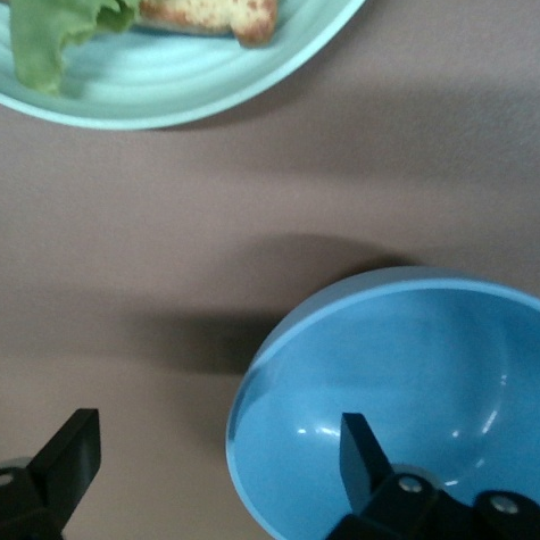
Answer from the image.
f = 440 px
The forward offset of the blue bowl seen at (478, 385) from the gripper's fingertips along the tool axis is 3.1 cm.
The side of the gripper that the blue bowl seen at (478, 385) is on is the right.
